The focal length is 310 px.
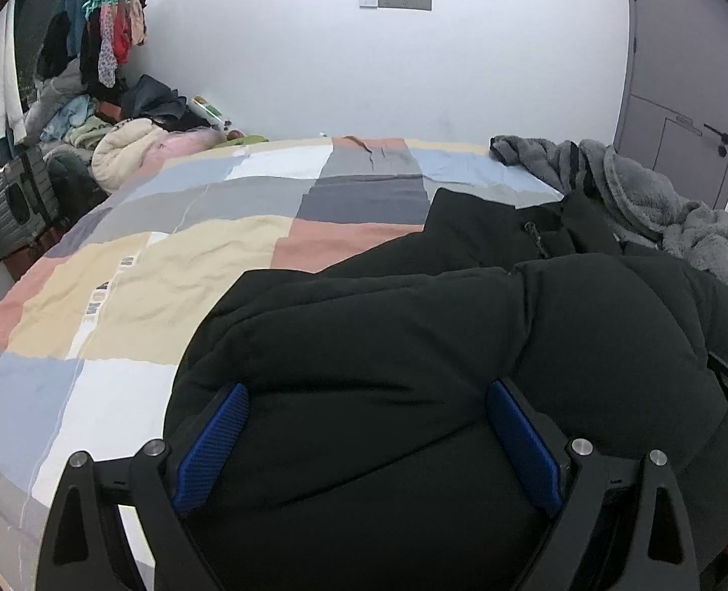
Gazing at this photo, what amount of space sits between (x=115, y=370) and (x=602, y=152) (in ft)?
2.42

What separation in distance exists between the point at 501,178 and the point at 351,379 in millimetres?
539

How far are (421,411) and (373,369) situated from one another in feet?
0.07

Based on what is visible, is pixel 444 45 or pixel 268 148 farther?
pixel 444 45

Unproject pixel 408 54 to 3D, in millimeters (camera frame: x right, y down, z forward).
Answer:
(207, -1149, 1135)

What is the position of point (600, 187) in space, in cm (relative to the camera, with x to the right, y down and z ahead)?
(39.6, -18.3, 38.5)

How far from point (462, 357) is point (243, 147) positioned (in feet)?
2.35

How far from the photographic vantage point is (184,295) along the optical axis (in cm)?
27.4

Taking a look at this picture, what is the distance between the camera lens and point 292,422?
94mm

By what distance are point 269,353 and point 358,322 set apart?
0.03 m

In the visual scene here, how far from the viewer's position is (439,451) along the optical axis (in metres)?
0.09

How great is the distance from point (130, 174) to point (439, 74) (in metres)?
1.53

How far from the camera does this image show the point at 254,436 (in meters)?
0.09

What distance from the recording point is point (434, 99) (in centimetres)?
128.9

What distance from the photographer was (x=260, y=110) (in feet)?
4.36

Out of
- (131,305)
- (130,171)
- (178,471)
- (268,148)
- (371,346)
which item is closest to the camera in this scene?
(178,471)

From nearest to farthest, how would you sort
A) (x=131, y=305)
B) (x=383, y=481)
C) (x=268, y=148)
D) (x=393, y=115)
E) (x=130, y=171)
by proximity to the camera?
(x=383, y=481)
(x=131, y=305)
(x=268, y=148)
(x=130, y=171)
(x=393, y=115)

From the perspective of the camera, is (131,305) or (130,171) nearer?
(131,305)

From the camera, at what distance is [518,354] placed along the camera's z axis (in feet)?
0.36

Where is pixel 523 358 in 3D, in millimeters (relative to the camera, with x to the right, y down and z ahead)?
(63, 25, 109)

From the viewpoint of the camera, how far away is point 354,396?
97 mm

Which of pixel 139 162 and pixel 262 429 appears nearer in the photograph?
pixel 262 429

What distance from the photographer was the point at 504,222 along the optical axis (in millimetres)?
266
